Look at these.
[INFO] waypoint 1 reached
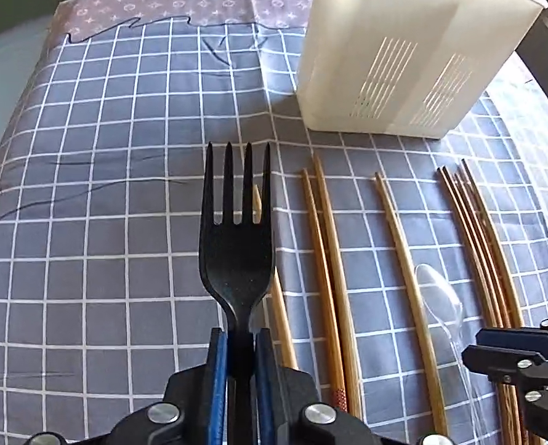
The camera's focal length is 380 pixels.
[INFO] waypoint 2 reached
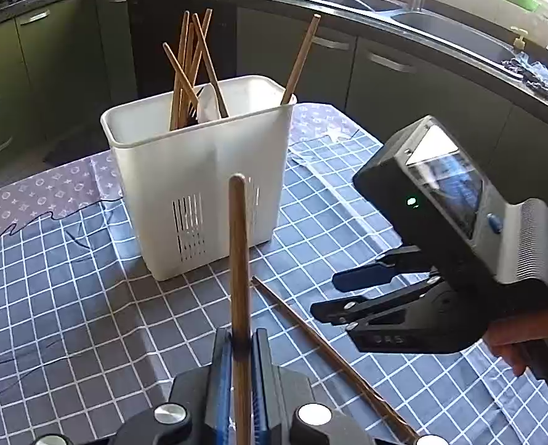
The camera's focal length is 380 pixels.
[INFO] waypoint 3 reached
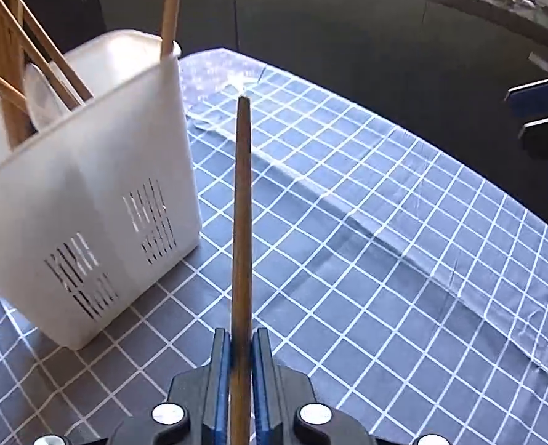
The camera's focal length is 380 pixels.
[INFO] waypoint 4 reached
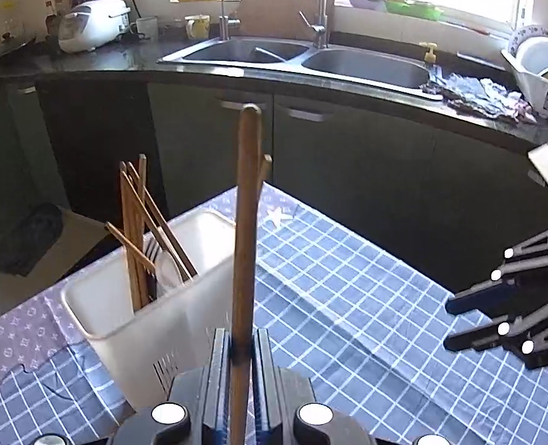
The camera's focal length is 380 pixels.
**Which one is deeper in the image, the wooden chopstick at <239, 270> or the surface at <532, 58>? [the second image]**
The more distant is the surface at <532, 58>.

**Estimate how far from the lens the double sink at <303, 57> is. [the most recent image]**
I'd estimate 1046 millimetres.

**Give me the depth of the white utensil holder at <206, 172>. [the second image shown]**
280 millimetres.

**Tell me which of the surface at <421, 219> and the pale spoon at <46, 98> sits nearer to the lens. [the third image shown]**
Looks like the pale spoon at <46, 98>.

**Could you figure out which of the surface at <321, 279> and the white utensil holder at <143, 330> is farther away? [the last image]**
The surface at <321, 279>, I'd say.

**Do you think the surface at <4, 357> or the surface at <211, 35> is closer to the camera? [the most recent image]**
The surface at <4, 357> is nearer the lens.

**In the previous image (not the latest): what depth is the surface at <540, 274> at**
Maybe 278 millimetres.

